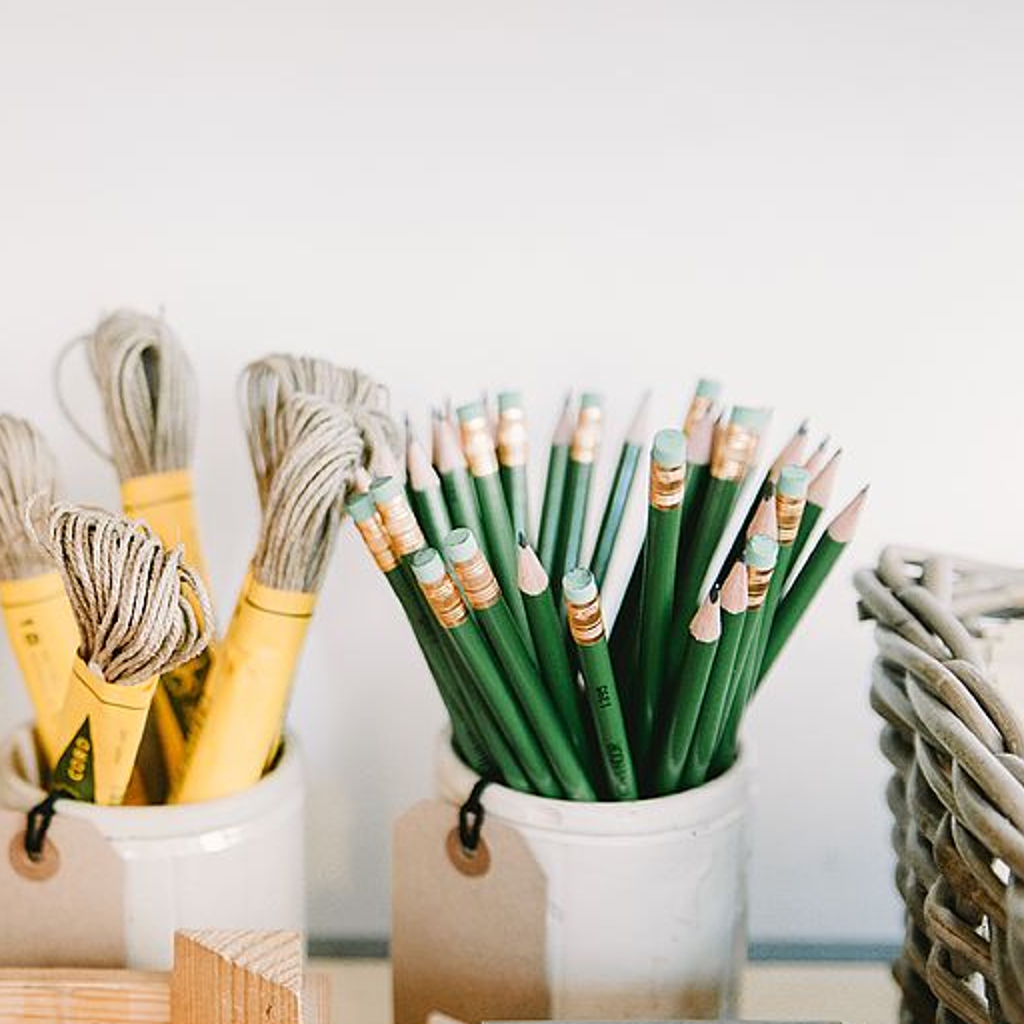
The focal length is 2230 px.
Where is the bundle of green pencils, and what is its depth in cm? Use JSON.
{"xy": [561, 565], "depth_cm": 54.8}
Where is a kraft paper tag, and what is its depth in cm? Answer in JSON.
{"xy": [465, 923], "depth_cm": 53.5}
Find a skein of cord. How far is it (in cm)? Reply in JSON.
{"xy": [157, 487], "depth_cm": 56.5}
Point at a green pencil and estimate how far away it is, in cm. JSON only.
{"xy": [661, 575], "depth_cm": 51.3}
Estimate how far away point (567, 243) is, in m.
0.61
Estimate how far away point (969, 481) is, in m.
0.62
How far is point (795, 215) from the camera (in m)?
0.61
